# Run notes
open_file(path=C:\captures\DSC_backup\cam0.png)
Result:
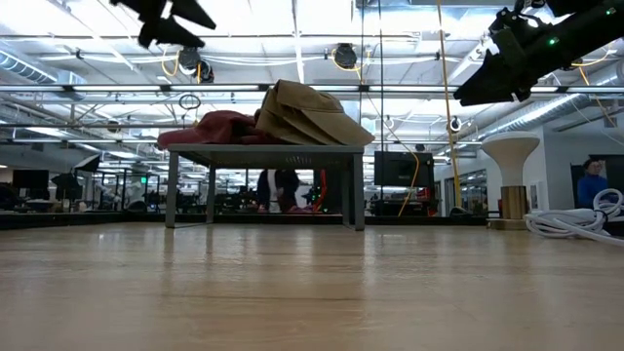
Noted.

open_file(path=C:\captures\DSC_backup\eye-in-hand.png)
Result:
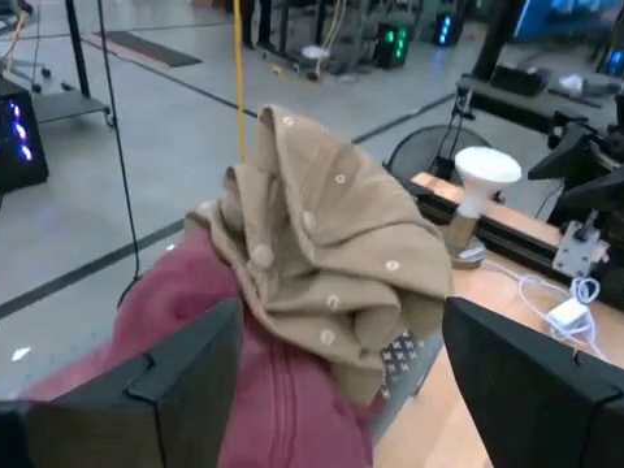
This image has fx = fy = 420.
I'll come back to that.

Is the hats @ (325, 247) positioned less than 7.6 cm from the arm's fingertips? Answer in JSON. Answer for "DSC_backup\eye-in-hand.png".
{"result": false}
